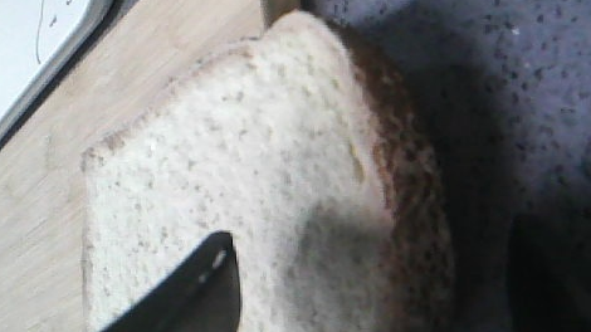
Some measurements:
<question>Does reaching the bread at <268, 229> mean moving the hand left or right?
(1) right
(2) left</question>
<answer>(2) left</answer>
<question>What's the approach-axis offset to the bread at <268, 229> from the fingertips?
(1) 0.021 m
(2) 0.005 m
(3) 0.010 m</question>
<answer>(1) 0.021 m</answer>
